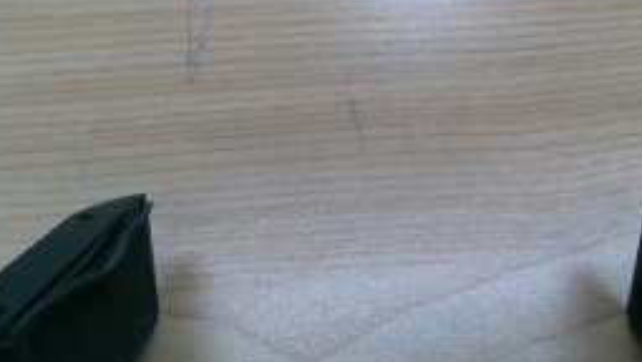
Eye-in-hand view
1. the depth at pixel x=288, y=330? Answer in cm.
9.8
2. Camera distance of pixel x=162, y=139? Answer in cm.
11.9
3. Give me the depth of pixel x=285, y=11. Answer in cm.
13.6
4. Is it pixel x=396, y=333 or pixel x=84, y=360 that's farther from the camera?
pixel x=396, y=333
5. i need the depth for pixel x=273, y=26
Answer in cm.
13.3
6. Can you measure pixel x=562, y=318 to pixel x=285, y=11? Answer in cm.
9.3
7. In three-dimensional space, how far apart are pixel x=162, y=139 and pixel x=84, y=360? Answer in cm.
5.9
